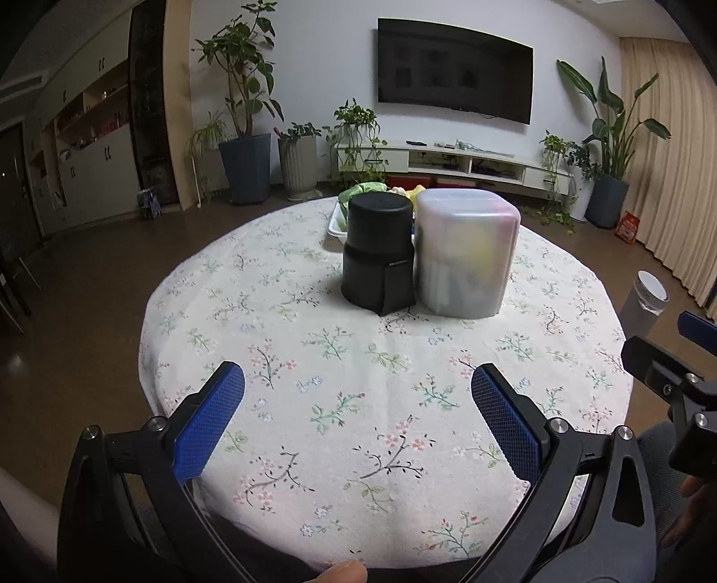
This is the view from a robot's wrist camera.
the black round container at <379, 254> vs the floral cloth at <359, 381> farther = black round container
point <395, 199> → point <259, 301> length (mm) = 193
camera-to-frosted translucent bin at <466, 251> distance (mm) = 250
distant one of the white tray at <335, 224>, point <301, 196> = point <301, 196>
distance the black round container at <379, 254> to the white tray at <335, 224> (mm) = 185
